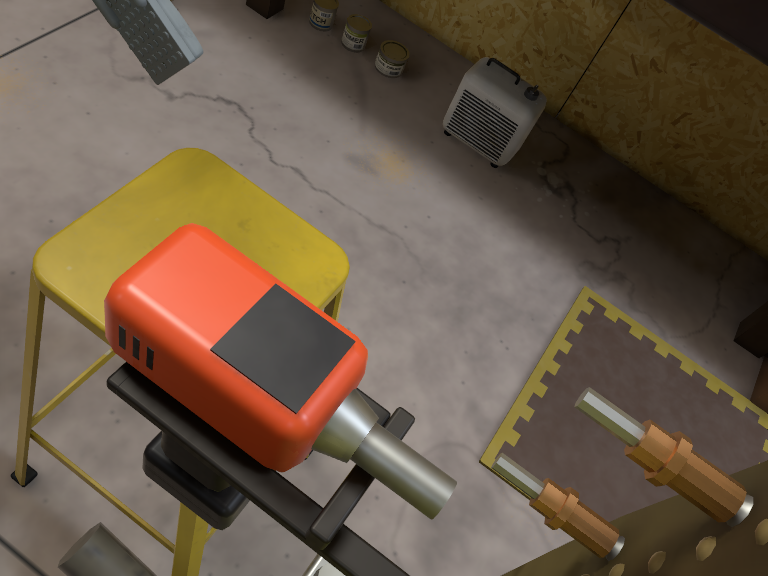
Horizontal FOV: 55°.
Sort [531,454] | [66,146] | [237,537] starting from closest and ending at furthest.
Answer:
[237,537] → [531,454] → [66,146]

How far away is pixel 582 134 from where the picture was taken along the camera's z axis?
223.9 centimetres

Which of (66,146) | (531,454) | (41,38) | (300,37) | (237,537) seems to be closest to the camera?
(237,537)

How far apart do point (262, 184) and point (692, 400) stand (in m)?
1.166

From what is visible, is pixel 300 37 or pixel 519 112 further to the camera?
pixel 300 37

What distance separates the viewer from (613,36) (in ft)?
6.570

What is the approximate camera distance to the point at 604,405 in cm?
17.5

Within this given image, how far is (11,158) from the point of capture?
1.616m

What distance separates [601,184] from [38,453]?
162.0cm

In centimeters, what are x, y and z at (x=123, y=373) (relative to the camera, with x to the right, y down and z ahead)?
(-11.0, 3.6, 31.0)

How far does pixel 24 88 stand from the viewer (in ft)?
5.686

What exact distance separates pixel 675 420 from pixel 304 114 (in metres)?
1.207

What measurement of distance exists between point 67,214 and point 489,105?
1062 millimetres

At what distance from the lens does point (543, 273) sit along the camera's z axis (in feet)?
6.171

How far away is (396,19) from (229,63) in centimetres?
60.8

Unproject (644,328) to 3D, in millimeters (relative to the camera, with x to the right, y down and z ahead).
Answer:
(661, 103, 1862)

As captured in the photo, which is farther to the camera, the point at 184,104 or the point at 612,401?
the point at 184,104

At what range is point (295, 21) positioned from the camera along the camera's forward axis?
2.156 meters

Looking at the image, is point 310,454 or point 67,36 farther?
point 67,36

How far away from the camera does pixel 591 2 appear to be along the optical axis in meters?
1.978

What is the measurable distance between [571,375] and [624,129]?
0.845 meters

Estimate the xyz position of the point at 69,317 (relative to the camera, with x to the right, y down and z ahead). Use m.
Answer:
(-0.622, 0.058, 1.450)

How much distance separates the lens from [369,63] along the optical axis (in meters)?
2.147
